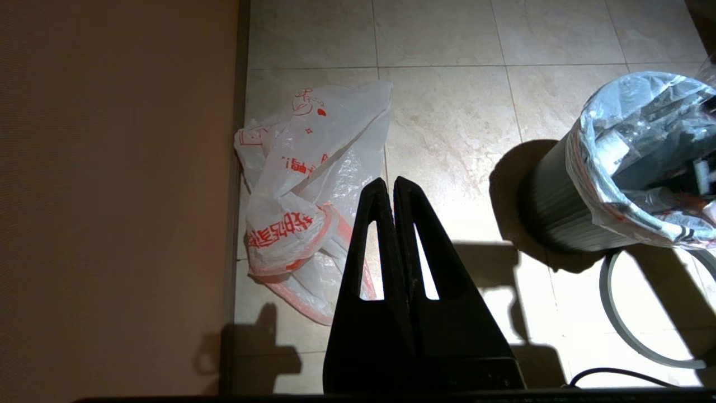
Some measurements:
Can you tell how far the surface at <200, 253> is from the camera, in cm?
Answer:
55.5 centimetres
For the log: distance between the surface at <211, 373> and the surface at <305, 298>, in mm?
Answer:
203 millimetres
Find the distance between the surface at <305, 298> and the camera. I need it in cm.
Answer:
70.9 centimetres
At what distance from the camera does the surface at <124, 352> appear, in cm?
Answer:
34.6 centimetres
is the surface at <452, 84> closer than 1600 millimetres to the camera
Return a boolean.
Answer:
True
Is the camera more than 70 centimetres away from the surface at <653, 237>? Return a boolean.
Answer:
False
